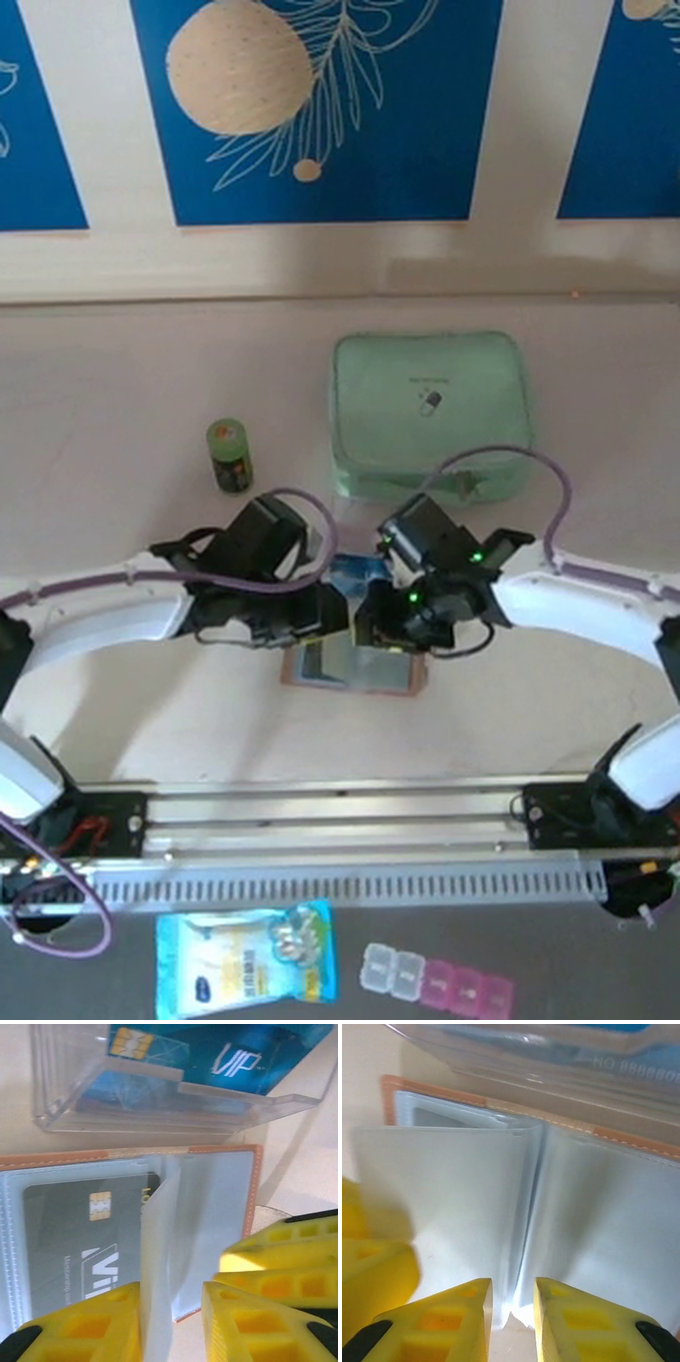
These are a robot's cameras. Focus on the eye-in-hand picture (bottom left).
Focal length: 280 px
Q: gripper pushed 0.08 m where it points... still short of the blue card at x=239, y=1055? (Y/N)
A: N
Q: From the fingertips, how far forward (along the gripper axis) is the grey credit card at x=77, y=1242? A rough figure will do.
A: approximately 2 cm
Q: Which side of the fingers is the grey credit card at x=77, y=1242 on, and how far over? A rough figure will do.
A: left: 4 cm
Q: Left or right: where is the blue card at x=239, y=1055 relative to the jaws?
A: right
